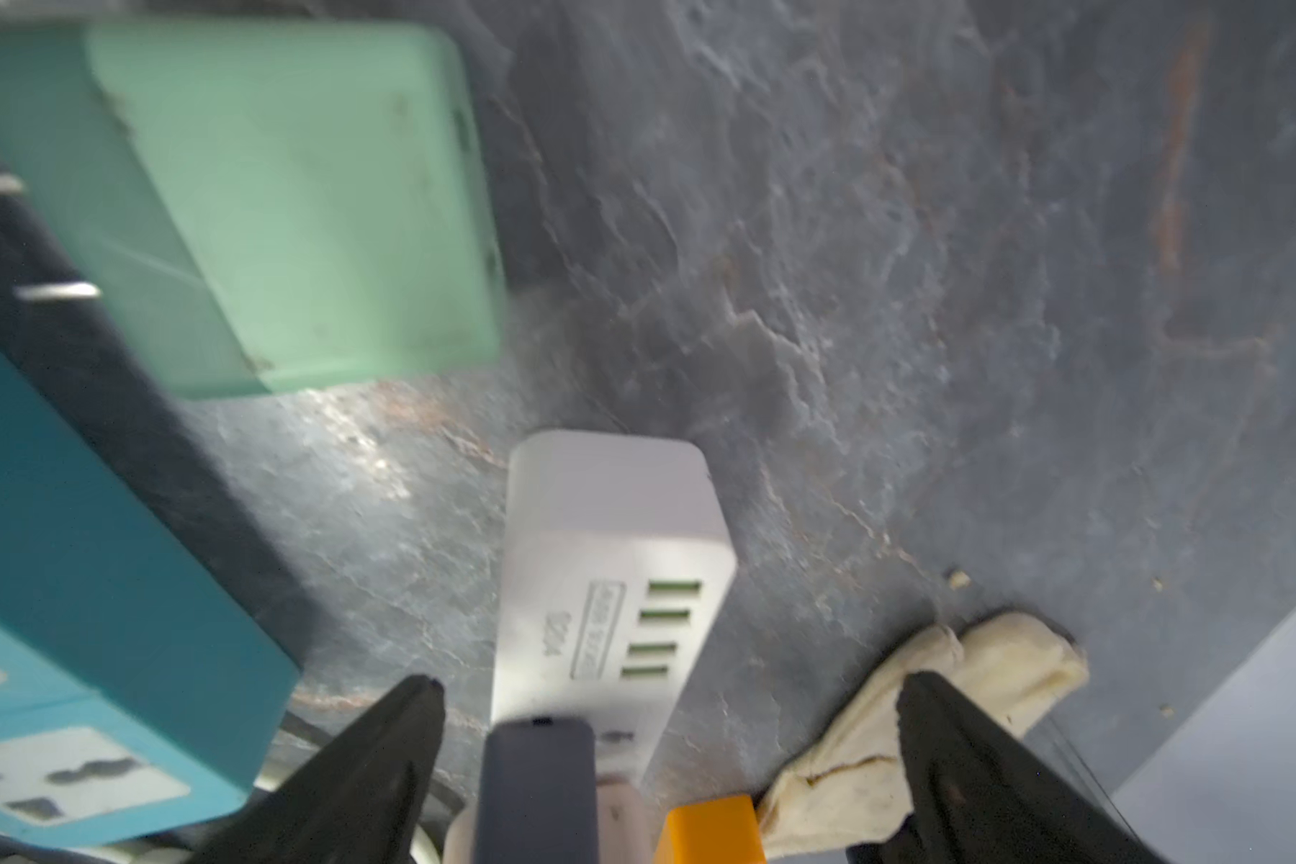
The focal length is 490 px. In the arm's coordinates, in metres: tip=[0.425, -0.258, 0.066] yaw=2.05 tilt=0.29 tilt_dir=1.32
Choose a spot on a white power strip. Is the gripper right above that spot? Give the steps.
White power strip: at (619, 562)
Spot straight below the gripper: (646, 633)
Offset right in the image: about -0.005 m
Offset up in the image: about 0.022 m
Image right, in the arm's axes = (cos(yaw), sin(yaw)) = (cos(2.05), sin(2.05)) = (-0.461, 0.887)
Image up, in the arm's axes = (-sin(yaw), cos(yaw)) = (-0.887, -0.461)
Move = offset right * image right + offset up * image up = -0.005 * (-0.461, 0.887) + 0.022 * (-0.887, -0.461) = (-0.017, -0.015) m
Target = tip + move = (0.425, -0.258) + (-0.017, -0.015) = (0.408, -0.273) m
Distance to move = sqrt((-0.017)^2 + (-0.015)^2) = 0.023 m
Lined up (within 0.02 m)? 0.023 >= 0.02, so no
